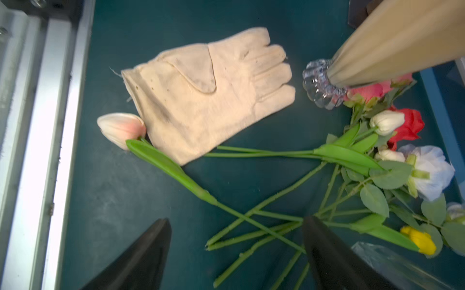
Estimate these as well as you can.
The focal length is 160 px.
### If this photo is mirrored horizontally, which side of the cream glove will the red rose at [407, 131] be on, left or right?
Left

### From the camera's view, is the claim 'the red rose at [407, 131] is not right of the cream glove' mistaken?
Yes

